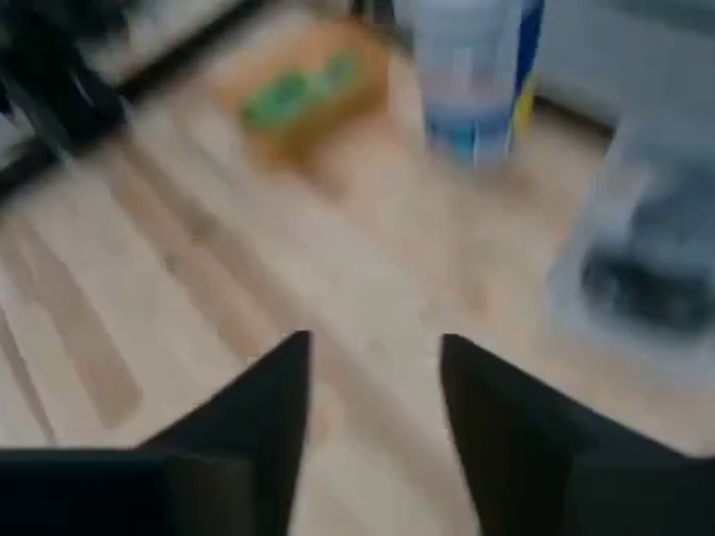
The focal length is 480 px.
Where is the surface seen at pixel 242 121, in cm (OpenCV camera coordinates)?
(-13.4, -16.9, 55.3)

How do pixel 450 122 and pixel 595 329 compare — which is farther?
pixel 450 122

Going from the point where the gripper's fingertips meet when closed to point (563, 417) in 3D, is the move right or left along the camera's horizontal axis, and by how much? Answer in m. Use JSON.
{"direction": "right", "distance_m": 0.024}

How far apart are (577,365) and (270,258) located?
0.298m

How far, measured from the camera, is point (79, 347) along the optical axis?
1.615 feet

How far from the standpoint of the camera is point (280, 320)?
45.8 cm

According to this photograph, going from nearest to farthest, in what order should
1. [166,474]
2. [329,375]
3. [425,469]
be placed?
1. [166,474]
2. [425,469]
3. [329,375]

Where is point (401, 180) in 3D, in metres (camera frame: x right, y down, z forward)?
(0.045, -0.092, 0.515)

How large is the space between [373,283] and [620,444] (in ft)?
1.303

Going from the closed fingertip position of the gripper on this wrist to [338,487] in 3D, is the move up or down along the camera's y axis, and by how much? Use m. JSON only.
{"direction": "down", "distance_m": 0.150}

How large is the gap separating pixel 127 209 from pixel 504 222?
44.1 cm

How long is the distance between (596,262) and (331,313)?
233 mm

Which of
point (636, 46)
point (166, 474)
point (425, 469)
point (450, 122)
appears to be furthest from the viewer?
point (636, 46)

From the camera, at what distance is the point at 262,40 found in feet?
2.313

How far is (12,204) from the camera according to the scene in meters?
0.641

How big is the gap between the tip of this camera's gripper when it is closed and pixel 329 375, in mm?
321

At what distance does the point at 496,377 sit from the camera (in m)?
0.081

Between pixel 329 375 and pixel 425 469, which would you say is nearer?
pixel 425 469

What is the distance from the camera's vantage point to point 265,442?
0.062 metres

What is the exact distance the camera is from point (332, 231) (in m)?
0.499

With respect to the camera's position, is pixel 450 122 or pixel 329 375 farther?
pixel 450 122

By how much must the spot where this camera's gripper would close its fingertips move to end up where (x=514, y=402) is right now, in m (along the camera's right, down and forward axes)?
(0.019, 0.001, -0.037)

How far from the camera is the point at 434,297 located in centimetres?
43.8

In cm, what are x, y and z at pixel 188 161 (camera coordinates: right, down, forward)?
(-21.6, -13.6, 60.5)

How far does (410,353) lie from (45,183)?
566 mm

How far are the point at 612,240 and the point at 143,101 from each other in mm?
638

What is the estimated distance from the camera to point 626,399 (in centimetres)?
36.4
